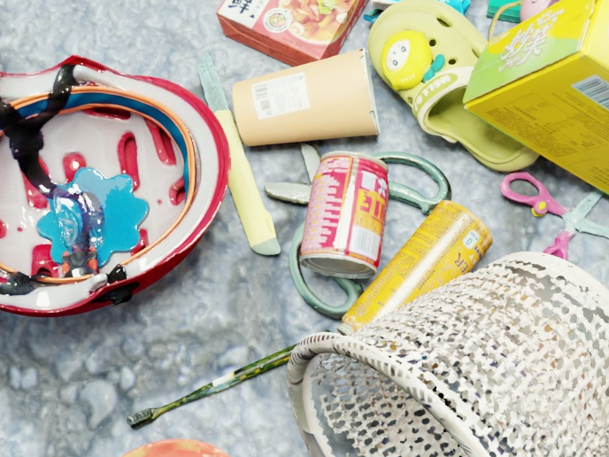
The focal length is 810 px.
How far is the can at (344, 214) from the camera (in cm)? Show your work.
Opposite edges: (354, 151), (336, 277)
Physical size parallel to the image plane ≈ 10.6 cm
Size in the image = √((354 − 336)² + (277 − 151)²) = 127 px
Distance from the camera = focal length × physical size / size in the image = 810 × 10.6 / 127 = 67.6 cm
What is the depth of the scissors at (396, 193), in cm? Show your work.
Opposite edges: (427, 160), (301, 298)
Physical size parallel to the image plane ≈ 16.5 cm
Size in the image = √((427 − 301)² + (298 − 160)²) = 187 px
Distance from the camera = focal length × physical size / size in the image = 810 × 16.5 / 187 = 71.5 cm
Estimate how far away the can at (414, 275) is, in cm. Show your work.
Opposite edges: (460, 204), (350, 334)
Physical size parallel to the image plane ≈ 14.3 cm
Size in the image = √((460 − 350)² + (334 − 204)²) = 170 px
Distance from the camera = focal length × physical size / size in the image = 810 × 14.3 / 170 = 68.1 cm
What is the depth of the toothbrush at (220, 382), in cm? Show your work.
Opposite edges: (129, 424), (290, 353)
Physical size parallel to the image plane ≈ 14.9 cm
Size in the image = √((290 − 129)² + (424 − 353)²) = 176 px
Distance from the camera = focal length × physical size / size in the image = 810 × 14.9 / 176 = 68.6 cm
